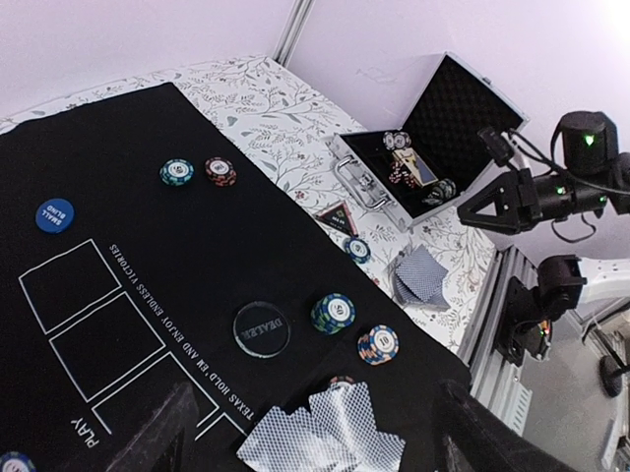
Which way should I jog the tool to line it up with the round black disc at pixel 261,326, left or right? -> left
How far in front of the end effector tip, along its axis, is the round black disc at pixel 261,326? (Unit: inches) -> 7.8
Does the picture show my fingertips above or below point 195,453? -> above
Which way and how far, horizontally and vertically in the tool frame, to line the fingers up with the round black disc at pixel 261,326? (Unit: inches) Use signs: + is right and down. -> [-2.1, 5.7]
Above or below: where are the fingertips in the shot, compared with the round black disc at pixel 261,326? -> below
